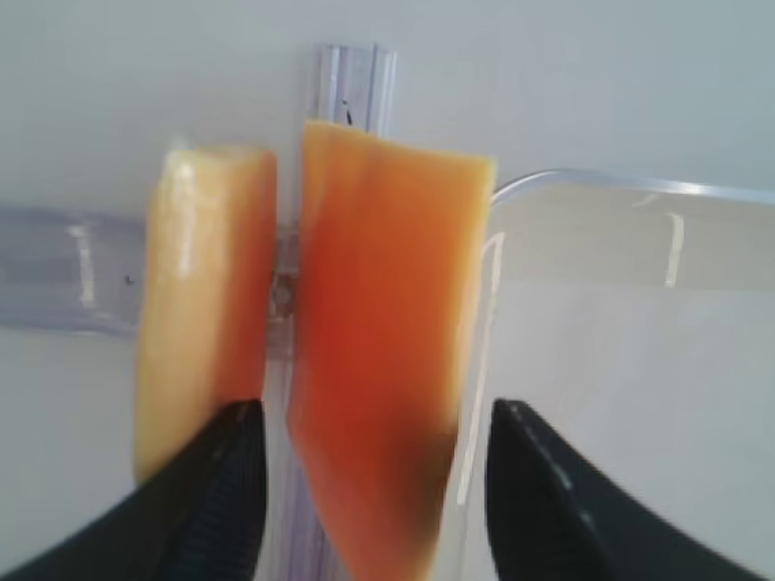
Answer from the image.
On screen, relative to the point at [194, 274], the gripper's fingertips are lower.
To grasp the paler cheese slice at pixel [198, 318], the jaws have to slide left.
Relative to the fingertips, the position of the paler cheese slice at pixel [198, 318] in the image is higher.
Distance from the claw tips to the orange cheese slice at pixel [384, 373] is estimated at 1.1 centimeters.
